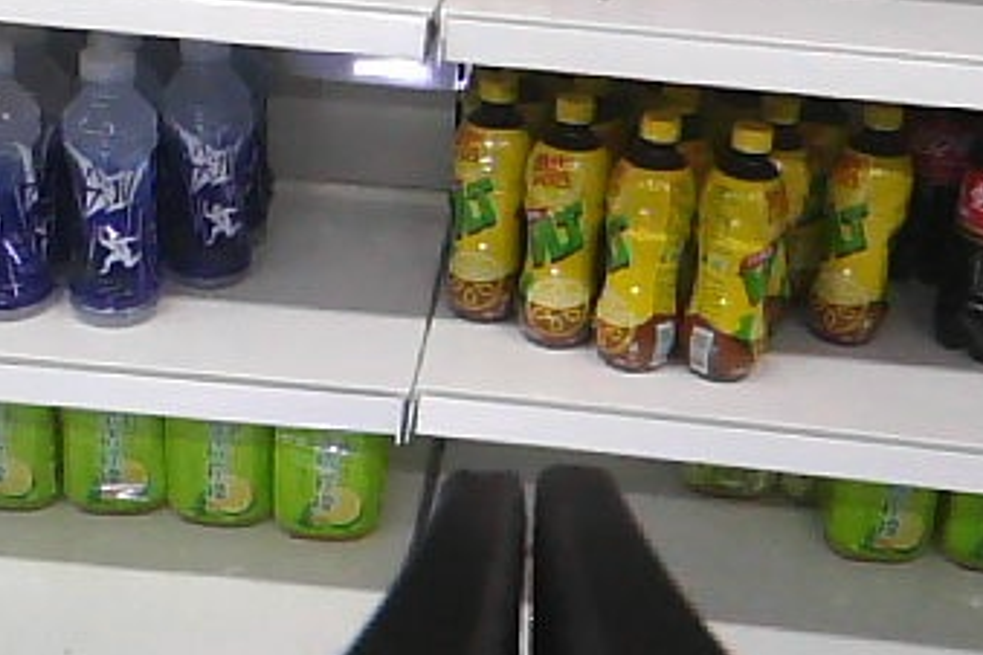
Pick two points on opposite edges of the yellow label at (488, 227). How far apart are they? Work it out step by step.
Real size ≈ 10.6 cm
Edges: (486, 280), (493, 130)
Apparent size = √((493 − 486)² + (280 − 130)²) = 150 px
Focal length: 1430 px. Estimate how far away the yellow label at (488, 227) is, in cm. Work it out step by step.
Depth = focal length × real size ÷ apparent size = 1430 × 10.6 ÷ 150 = 101.1 cm
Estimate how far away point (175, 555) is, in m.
1.285
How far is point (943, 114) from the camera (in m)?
1.161
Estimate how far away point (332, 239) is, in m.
1.100
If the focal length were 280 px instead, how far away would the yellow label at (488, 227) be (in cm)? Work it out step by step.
Depth = focal length × real size ÷ apparent size = 280 × 10.6 ÷ 150 = 19.8 cm
